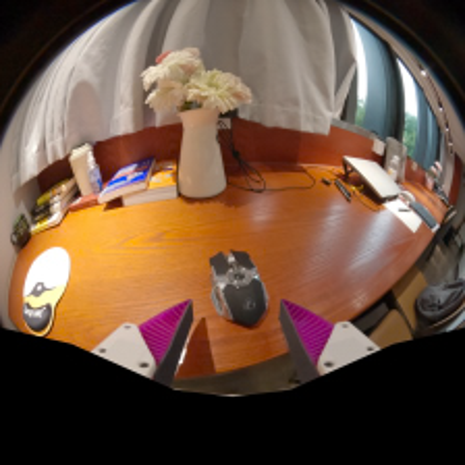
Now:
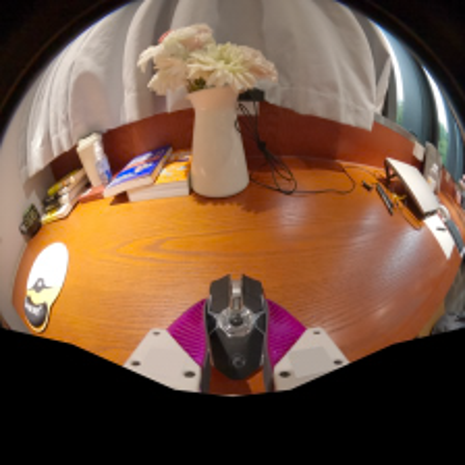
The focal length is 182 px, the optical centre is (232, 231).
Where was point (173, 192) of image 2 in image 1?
[163, 195]
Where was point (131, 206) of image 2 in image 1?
[126, 209]
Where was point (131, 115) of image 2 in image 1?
[127, 127]
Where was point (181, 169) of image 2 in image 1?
[168, 176]
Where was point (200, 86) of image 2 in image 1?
[191, 106]
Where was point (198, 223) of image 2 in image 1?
[190, 218]
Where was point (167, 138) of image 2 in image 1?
[150, 150]
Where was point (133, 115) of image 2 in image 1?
[129, 128]
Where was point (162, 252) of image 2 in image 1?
[165, 241]
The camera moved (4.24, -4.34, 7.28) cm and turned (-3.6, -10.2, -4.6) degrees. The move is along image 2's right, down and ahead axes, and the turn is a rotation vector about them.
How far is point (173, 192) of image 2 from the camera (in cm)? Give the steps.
Match in image 1: (163, 195)
Lens distortion: too large to triangulate
Depth by eye ≈ 37.7 cm
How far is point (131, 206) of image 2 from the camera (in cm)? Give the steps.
Match in image 1: (126, 209)
Lens distortion: too large to triangulate
Depth by eye ≈ 37.2 cm
